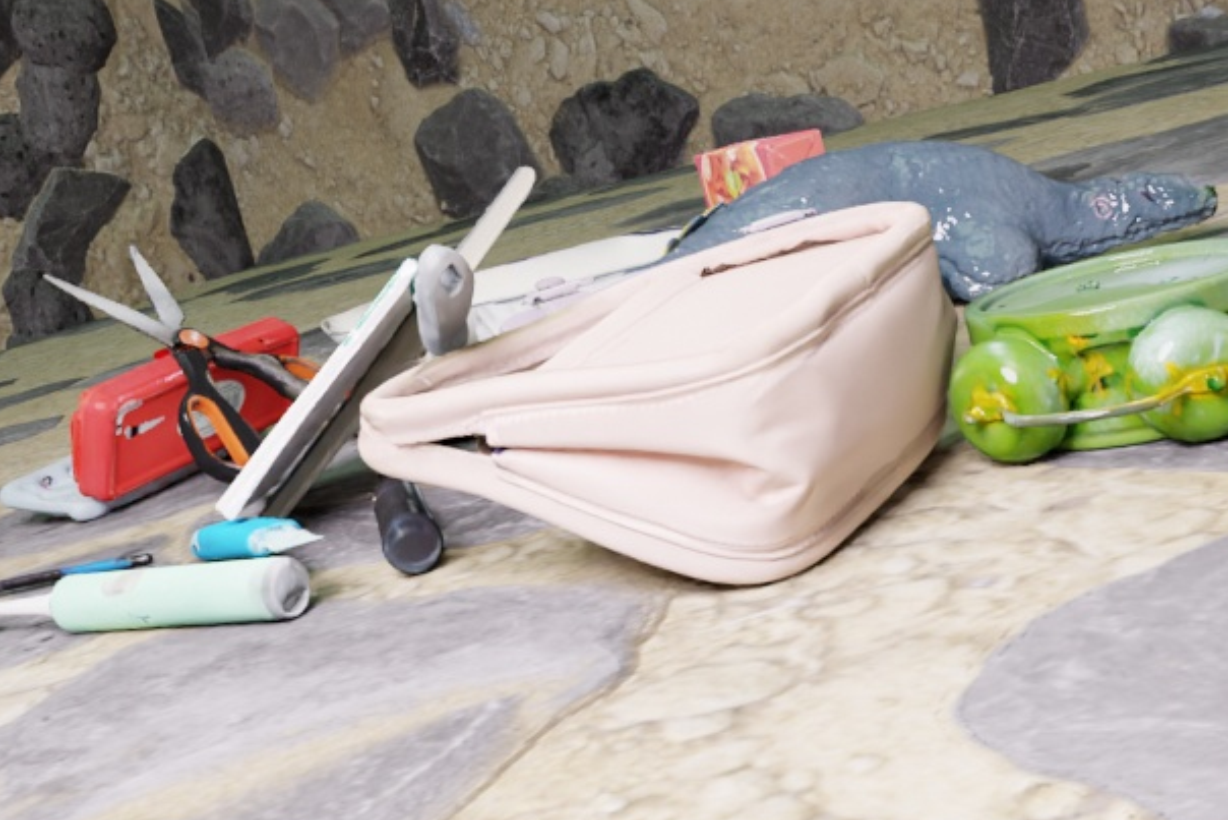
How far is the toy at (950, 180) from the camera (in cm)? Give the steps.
Edge pixels: (667, 254), (1215, 191)
Physical span across the view ≈ 31.5 cm
Span in the image = sqrt((1215 - 667)^2 + (254 - 191)^2) = 552 px
Focal length ≈ 1870 px
Distance = focal length * physical span / span in the image = 1870 * 31.5 / 552 = 106.7 cm
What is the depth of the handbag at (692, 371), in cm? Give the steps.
Edge pixels: (364, 462), (941, 276)
Physical span across the view ≈ 24.0 cm
Span in the image = sqrt((941 - 364)^2 + (462 - 276)^2) = 606 px
Distance = focal length * physical span / span in the image = 1870 * 24.0 / 606 = 74.1 cm
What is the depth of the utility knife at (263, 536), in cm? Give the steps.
Edge pixels: (191, 544), (320, 536)
Physical span across the view ≈ 5.8 cm
Span in the image = sqrt((320 - 191)^2 + (544 - 536)^2) = 129 px
Distance = focal length * physical span / span in the image = 1870 * 5.8 / 129 = 84.1 cm
